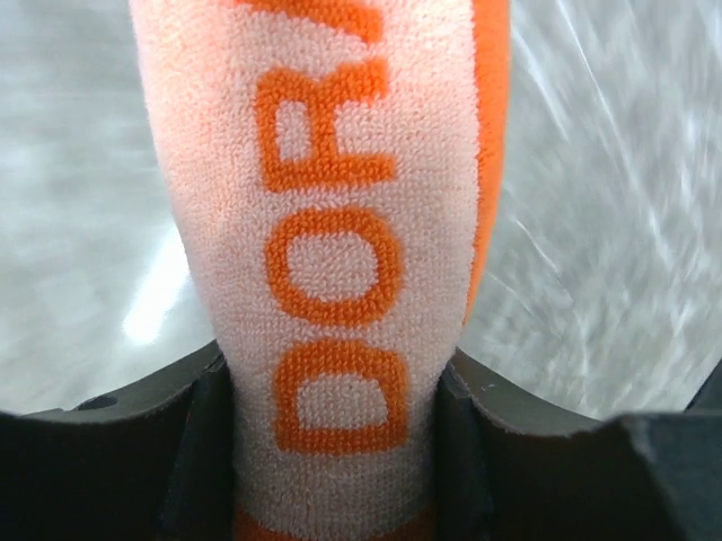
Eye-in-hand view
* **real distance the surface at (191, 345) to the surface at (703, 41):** 33.5 cm
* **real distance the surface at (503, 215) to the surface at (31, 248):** 24.4 cm
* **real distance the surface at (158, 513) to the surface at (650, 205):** 29.9 cm
